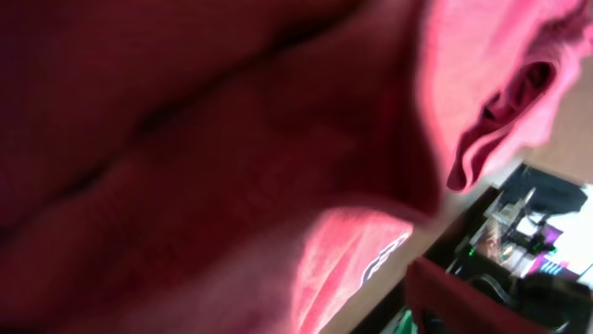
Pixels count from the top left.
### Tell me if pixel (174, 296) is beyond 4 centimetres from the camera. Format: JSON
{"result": true}

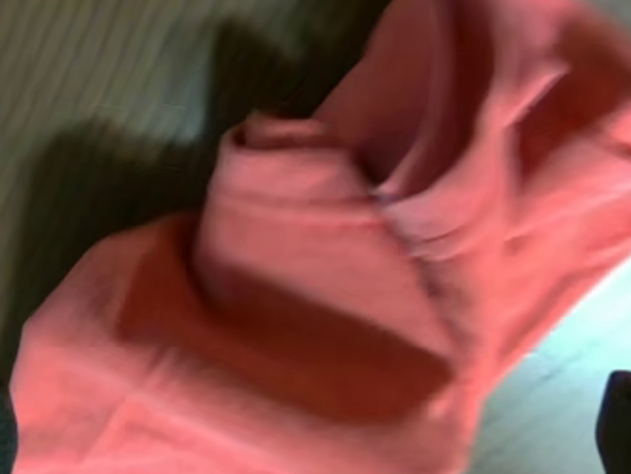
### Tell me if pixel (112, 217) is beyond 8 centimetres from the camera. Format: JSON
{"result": true}

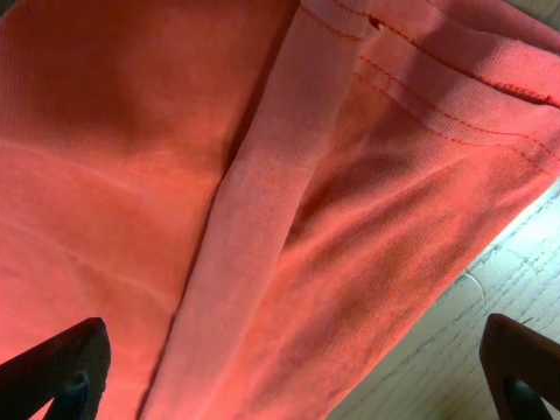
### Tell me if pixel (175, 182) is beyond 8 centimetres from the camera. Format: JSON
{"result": true}

